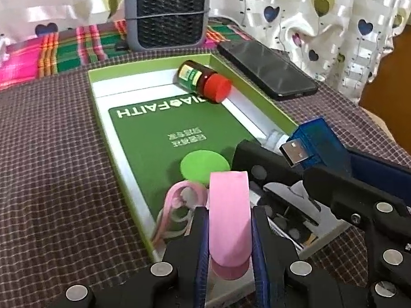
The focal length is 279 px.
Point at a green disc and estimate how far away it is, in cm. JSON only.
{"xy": [204, 165], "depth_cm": 18.3}
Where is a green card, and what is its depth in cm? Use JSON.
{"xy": [173, 144], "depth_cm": 23.6}
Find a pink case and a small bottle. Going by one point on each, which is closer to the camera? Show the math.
Pink case: pixel (228, 220), depth ≈ 10.3 cm
Small bottle: pixel (205, 80), depth ≈ 27.8 cm
Depths: 10.3 < 27.8
Closer: pink case
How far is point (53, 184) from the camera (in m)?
0.19
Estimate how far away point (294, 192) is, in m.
0.17
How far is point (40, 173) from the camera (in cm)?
19.1
